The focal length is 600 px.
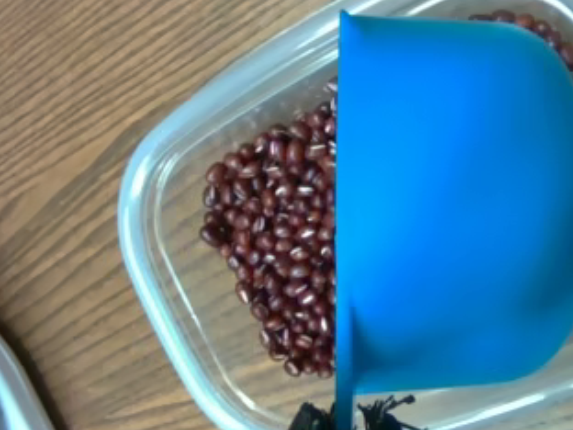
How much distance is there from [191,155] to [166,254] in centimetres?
3.4

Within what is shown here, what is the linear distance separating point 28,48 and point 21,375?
0.530ft

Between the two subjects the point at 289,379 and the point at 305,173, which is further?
the point at 289,379

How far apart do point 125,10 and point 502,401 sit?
215 mm

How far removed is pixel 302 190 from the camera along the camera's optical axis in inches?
7.82

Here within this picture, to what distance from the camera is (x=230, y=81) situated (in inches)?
6.52

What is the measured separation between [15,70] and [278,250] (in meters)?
0.170

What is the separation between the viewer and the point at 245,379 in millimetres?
276

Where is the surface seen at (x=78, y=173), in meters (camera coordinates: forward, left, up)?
(0.291, 0.095, 0.019)

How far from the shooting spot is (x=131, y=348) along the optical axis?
0.300 m

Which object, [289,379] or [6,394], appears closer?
[289,379]

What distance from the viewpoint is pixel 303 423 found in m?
0.083

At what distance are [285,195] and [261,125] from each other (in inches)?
0.97

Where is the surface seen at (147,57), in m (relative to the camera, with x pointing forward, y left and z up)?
(0.263, 0.058, 0.067)

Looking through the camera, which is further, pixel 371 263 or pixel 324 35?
pixel 324 35

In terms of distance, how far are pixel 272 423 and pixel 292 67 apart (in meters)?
0.112

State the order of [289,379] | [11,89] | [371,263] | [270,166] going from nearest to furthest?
[371,263]
[270,166]
[289,379]
[11,89]

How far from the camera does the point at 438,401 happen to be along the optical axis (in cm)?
16.5

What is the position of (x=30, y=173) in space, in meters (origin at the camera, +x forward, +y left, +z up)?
(0.304, 0.122, 0.020)

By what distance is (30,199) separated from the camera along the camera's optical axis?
1.007 ft

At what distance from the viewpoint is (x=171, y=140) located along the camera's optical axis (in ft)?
0.589

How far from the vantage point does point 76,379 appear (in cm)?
31.9

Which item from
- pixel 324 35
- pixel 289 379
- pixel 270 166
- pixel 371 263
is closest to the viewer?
pixel 371 263
